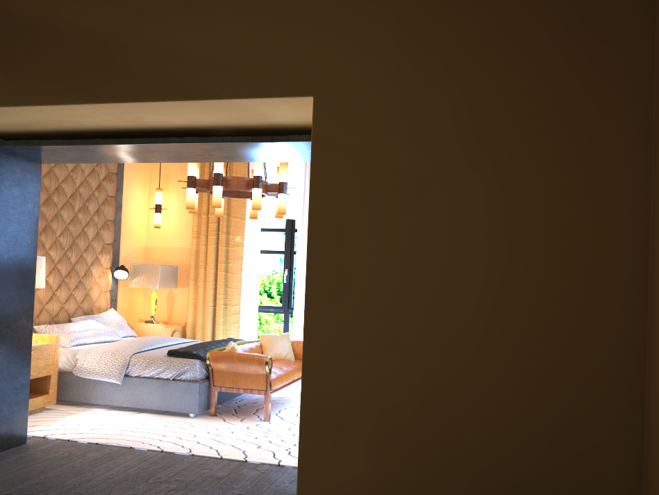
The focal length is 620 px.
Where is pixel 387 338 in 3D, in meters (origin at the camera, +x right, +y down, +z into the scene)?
(0.27, 0.43, 2.85)

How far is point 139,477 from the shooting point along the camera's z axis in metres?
3.91

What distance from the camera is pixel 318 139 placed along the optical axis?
3.00 meters

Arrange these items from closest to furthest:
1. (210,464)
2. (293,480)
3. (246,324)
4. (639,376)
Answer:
1. (639,376)
2. (293,480)
3. (210,464)
4. (246,324)

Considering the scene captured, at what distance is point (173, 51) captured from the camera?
321 centimetres

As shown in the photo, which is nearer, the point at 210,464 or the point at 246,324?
the point at 210,464

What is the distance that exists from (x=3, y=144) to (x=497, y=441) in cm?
356

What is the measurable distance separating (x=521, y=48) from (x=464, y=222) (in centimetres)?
82

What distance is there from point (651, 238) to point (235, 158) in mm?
2591

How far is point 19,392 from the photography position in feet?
14.7

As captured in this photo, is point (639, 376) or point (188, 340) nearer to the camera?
point (639, 376)

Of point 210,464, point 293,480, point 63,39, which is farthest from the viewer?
point 210,464

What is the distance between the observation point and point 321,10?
9.96 ft

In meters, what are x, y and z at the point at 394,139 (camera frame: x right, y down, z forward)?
(0.31, -0.51, 2.91)

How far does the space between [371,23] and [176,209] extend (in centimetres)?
597

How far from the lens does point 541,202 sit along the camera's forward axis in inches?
108

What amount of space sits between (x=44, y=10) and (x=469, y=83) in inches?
92.4

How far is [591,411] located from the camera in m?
2.63

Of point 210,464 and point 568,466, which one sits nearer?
point 568,466

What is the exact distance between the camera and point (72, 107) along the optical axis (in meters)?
3.39

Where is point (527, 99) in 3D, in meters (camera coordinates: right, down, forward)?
(0.88, -0.66, 2.78)

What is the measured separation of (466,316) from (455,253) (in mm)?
290

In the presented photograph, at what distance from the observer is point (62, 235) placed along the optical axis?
6701 mm
